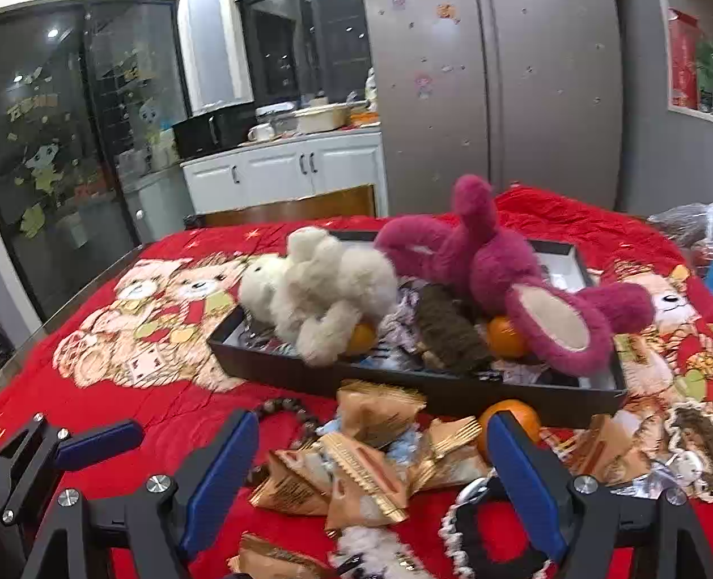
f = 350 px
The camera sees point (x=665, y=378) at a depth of one hundred ninety-four millimetres.
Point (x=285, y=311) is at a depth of two hundred fifty-one millimetres.
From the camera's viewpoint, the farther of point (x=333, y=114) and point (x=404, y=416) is point (x=333, y=114).
